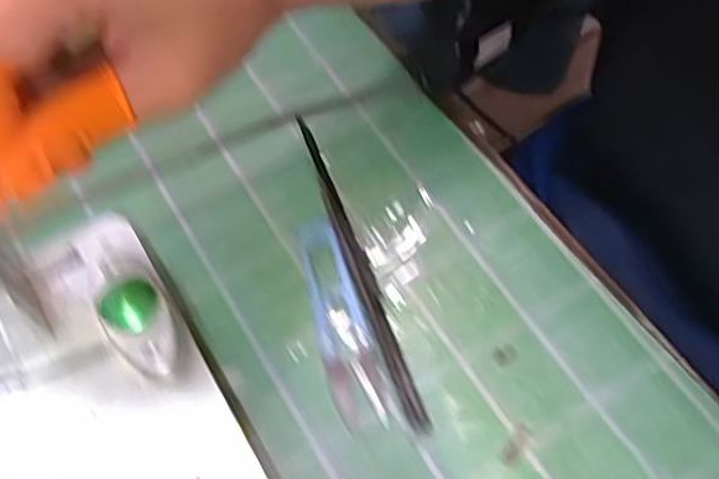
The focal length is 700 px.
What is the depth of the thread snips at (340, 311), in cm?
33.3
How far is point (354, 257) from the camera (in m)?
0.34
